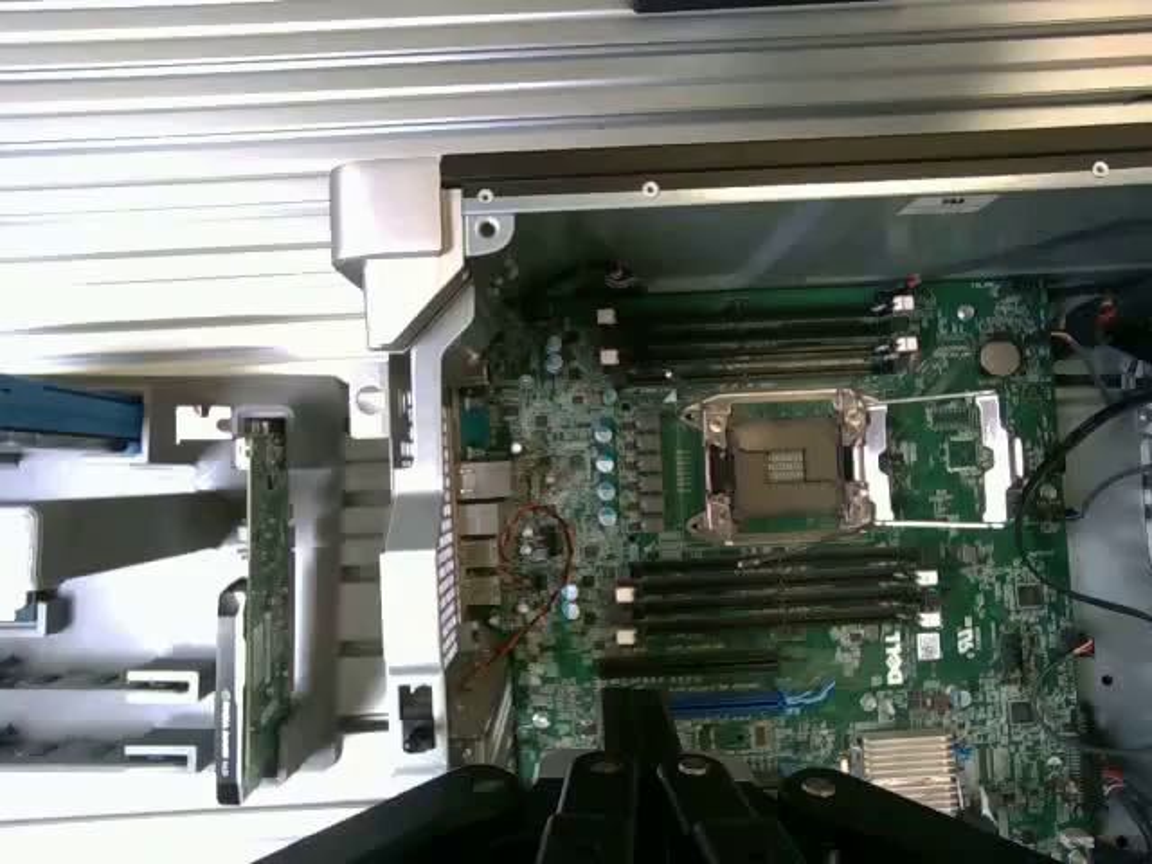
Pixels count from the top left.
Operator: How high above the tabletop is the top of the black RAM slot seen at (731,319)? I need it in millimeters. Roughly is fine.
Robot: 20 mm.
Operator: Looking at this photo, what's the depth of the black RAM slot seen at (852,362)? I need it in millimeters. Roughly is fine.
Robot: 364 mm.
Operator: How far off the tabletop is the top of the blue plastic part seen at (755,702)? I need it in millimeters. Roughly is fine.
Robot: 25 mm.
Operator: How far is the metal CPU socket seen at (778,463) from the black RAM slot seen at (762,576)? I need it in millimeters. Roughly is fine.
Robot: 58 mm.
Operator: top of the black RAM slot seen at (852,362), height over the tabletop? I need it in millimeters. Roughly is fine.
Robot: 19 mm.
